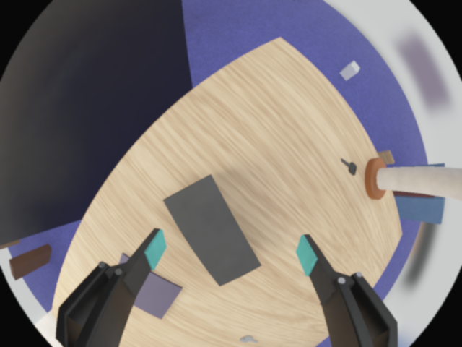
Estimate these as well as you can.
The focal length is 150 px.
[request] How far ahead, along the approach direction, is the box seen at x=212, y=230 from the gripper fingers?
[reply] 3.6 cm
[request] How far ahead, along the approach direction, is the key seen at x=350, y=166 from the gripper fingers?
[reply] 12.9 cm
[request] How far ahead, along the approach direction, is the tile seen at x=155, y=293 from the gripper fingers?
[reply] 1.6 cm
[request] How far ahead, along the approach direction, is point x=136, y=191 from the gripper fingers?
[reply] 6.7 cm
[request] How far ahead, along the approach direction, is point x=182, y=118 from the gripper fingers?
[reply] 10.6 cm
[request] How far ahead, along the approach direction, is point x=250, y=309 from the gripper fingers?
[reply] 3.0 cm
